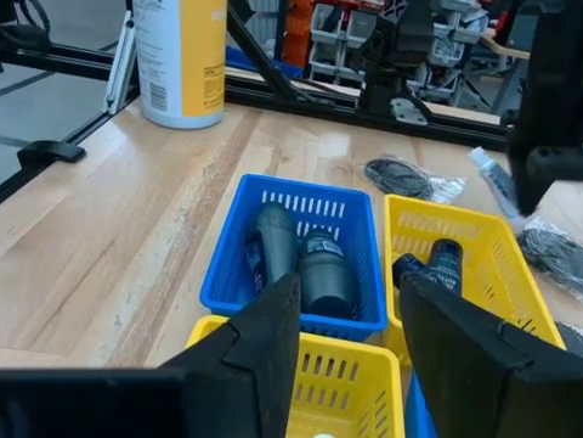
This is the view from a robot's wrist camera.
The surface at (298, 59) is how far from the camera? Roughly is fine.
246 centimetres
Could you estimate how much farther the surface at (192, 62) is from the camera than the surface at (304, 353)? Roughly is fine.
26 centimetres
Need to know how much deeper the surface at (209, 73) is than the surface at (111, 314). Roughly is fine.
22 centimetres
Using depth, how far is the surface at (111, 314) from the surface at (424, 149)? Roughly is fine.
48 centimetres
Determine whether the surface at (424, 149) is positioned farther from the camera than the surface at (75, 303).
Yep
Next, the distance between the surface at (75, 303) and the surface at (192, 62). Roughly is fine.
32 centimetres
